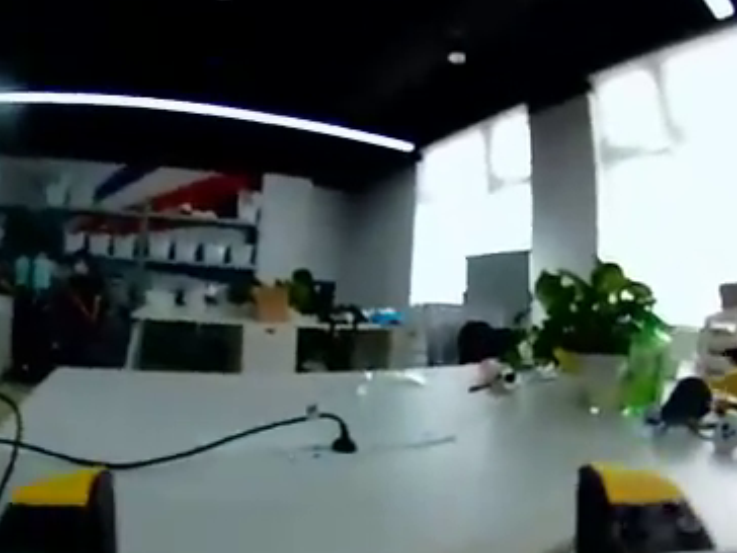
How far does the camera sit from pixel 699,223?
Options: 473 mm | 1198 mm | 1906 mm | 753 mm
1906 mm
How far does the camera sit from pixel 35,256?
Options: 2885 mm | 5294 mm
2885 mm
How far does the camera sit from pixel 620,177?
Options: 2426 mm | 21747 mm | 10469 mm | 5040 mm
2426 mm
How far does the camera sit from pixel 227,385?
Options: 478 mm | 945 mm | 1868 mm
945 mm
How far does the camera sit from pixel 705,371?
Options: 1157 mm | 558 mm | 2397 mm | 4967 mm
1157 mm
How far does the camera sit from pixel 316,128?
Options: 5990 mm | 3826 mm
3826 mm
